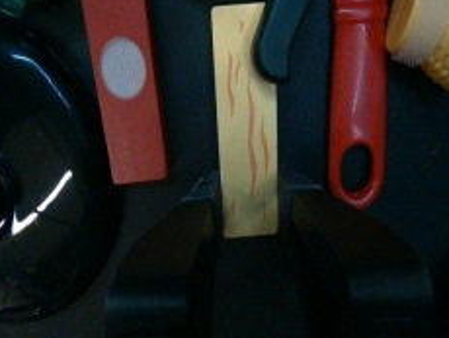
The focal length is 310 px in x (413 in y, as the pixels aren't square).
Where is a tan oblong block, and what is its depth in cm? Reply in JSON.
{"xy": [246, 118], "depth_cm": 12.4}
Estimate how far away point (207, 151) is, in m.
0.14
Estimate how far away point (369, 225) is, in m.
0.09
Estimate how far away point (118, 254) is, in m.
0.15
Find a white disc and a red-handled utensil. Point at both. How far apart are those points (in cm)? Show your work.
White disc: pixel (120, 65), depth ≈ 12.1 cm
Red-handled utensil: pixel (348, 84), depth ≈ 12.3 cm
Gap in the image plane ≈ 9.1 cm
Depth gap = 12.3 - 12.1 = 0.2 cm
Straight-line distance = sqrt(gap in the image plane^2 + depth gap^2) = sqrt(9.1^2 + 0.2^2) = 9.1 cm
